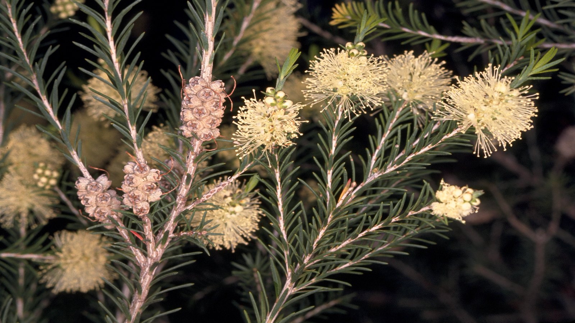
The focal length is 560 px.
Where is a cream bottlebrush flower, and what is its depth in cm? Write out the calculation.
Pixel: (489, 108)
Endpoints: (445, 97), (530, 119)
Span in the image = sqrt((530 - 445)^2 + (119 - 97)^2) = 88 px
True span: about 3.0 cm
Distance = focal length * true span / span in the image = 560 * 3.0 / 88 = 19.1 cm
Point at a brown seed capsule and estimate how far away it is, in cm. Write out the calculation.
Pixel: (202, 108)
Endpoints: (199, 139), (205, 81)
Span in the image = sqrt((205 - 199)^2 + (139 - 81)^2) = 58 px
True span: about 1.8 cm
Distance = focal length * true span / span in the image = 560 * 1.8 / 58 = 17.4 cm
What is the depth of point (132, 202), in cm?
17.4
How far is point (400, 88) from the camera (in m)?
0.217
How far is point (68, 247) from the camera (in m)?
0.254
